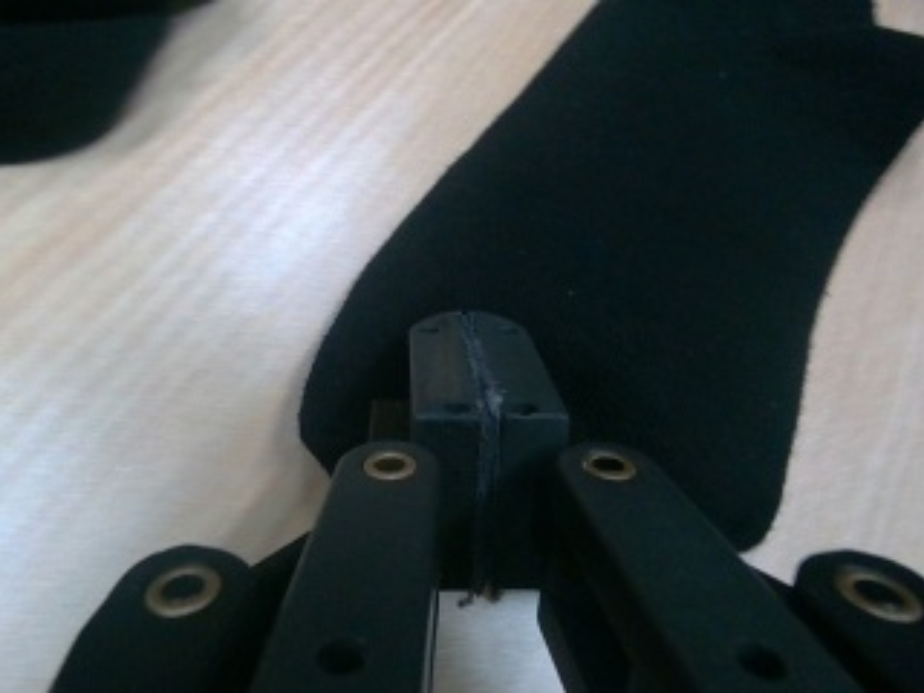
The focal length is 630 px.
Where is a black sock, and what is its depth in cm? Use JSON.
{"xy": [636, 220], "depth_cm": 13.6}
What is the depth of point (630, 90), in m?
0.151
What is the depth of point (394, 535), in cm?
6.0
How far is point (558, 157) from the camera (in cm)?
14.0
